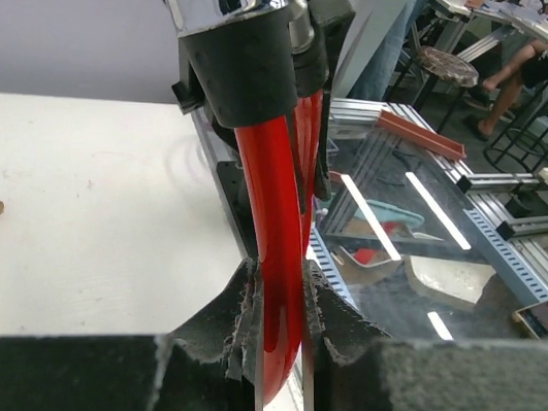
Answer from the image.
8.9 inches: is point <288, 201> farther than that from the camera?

no

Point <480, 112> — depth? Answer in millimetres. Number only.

3432

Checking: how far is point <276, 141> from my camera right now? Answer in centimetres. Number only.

9.5

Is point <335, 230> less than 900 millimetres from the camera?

yes

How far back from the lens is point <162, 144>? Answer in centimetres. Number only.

62.4

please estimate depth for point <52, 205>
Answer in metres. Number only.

0.484

